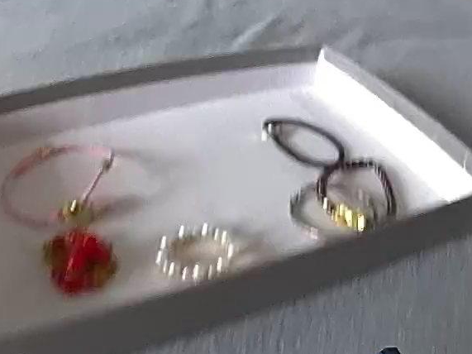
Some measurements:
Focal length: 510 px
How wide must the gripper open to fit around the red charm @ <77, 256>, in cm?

3.2 cm.

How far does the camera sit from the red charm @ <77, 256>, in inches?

9.0 in.

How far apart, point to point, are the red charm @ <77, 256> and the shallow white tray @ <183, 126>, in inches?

5.7 in.

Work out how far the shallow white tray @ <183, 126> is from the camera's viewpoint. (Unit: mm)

340 mm.

